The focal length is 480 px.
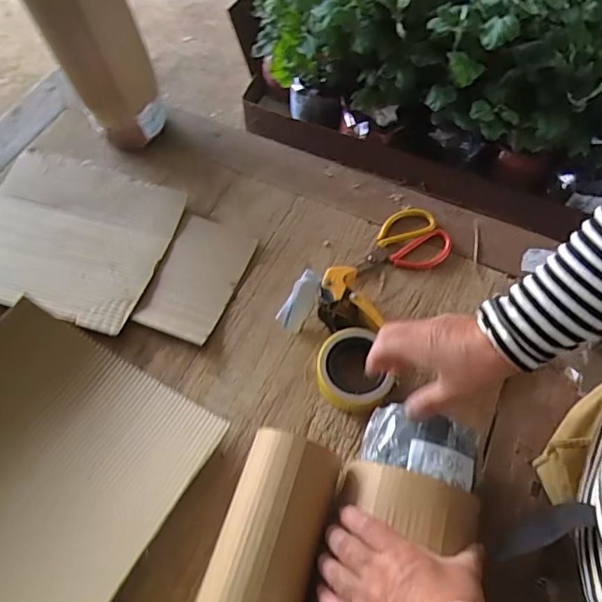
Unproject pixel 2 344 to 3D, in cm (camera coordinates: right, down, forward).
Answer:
(-38.5, 5.6, 62.2)

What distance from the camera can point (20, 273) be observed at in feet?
2.219

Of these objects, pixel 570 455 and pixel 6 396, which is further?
pixel 6 396

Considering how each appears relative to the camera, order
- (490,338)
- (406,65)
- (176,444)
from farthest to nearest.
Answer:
(406,65)
(176,444)
(490,338)

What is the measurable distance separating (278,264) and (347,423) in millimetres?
248

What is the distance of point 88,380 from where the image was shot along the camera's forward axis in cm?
61.3

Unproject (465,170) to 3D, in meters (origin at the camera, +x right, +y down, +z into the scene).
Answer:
(0.341, -0.272, 1.002)

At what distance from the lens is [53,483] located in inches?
22.04

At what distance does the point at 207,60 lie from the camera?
2024 mm

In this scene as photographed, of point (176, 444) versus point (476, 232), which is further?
point (476, 232)

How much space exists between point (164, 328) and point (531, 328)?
0.441 metres

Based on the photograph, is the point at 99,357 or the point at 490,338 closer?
the point at 490,338

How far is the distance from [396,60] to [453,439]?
2.187 ft

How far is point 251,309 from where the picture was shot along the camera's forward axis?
668 mm

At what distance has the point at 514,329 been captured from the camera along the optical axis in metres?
0.406

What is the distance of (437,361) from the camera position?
1.412 feet

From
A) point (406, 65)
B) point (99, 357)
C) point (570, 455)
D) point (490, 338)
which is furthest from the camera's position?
point (406, 65)

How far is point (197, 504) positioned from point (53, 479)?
17.2cm

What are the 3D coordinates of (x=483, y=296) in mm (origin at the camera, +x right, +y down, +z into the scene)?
(255, -6, 675)

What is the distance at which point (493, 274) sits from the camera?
2.268 ft

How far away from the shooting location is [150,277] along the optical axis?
679 mm

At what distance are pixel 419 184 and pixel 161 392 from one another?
71.8cm

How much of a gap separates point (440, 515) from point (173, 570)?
0.296m
